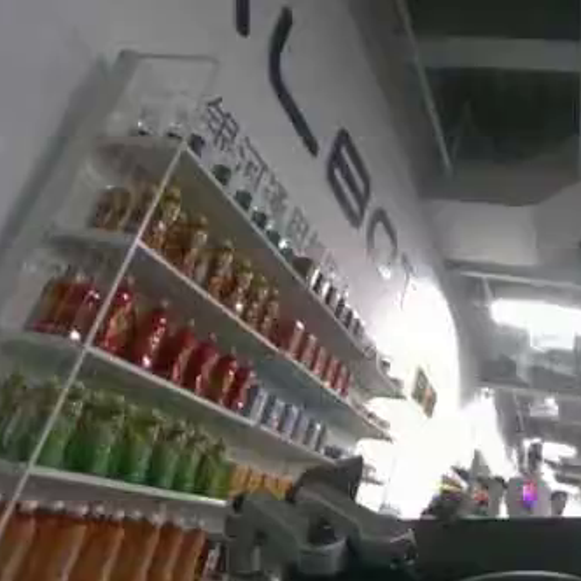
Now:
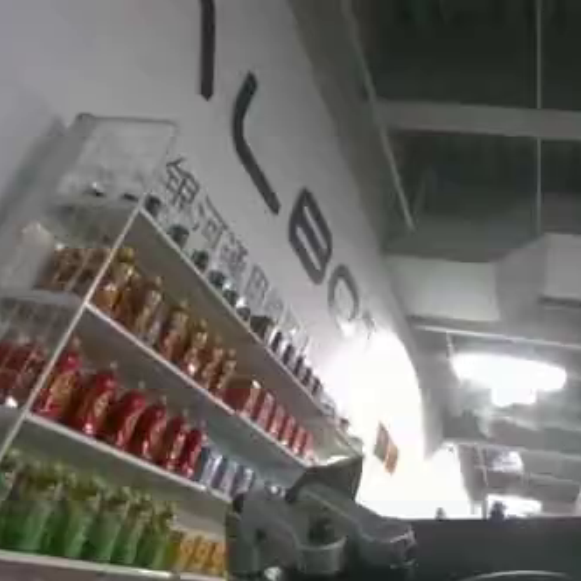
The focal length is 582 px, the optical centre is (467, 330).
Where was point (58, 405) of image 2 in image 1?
[117, 339]
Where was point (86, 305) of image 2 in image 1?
[138, 244]
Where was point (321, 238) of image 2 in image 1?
[359, 181]
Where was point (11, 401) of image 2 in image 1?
[74, 334]
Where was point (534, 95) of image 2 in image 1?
[579, 25]
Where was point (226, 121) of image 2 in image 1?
[263, 58]
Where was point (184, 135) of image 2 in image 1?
[223, 73]
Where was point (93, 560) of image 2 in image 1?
[156, 486]
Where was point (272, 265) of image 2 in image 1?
[311, 207]
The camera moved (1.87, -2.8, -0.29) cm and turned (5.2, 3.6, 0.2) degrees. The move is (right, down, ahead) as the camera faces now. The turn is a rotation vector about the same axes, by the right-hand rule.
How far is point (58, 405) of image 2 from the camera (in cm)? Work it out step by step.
In image 1: (117, 339)
Lens distortion: small
Corrected for the turn = (117, 339) rotated by (-5.2, -3.6, -0.2) degrees = (63, 395)
Parallax in y = 395 - 405 = -10 px
Pixels from centre = 395 - 330 = 65 px
Depth = (focal length × move down - pixels from centre × move ahead) / parallax = (582 × (-2.8) - 65 × (-0.29)) / (-10) = (-1629.6 - (-18.85)) / (-10) = -1610.75 / (-10) = 161.1 cm
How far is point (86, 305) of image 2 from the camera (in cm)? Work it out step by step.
In image 1: (138, 244)
Lens distortion: small
Corrected for the turn = (138, 244) rotated by (-5.2, -3.6, -0.2) degrees = (91, 296)
Parallax in y = 296 - 305 = -9 px, too small to triangulate
Estimated depth ≈ 156.7 cm
